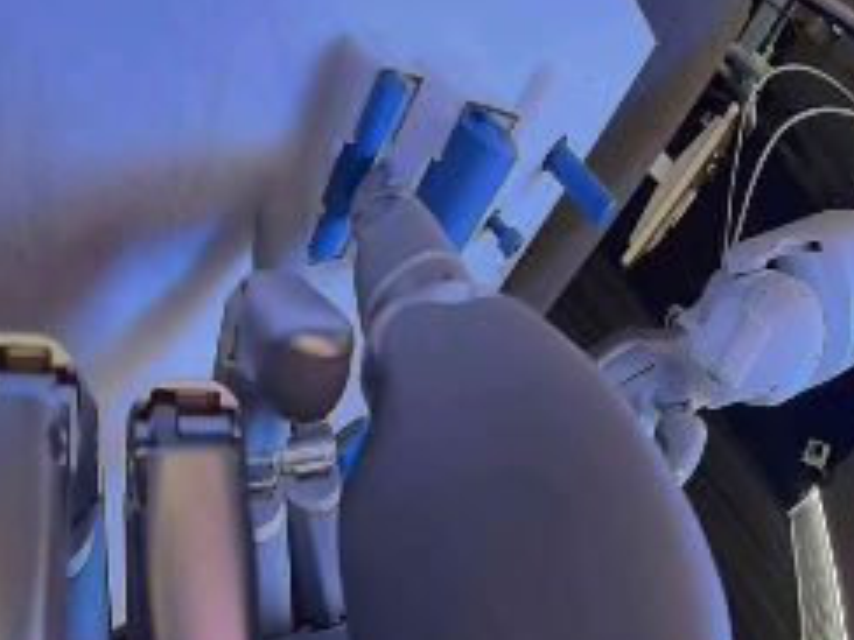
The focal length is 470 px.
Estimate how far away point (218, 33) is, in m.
0.085
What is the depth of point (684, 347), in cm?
33.2
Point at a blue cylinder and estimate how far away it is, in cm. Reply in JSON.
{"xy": [463, 180], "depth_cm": 14.1}
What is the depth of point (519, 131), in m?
0.199
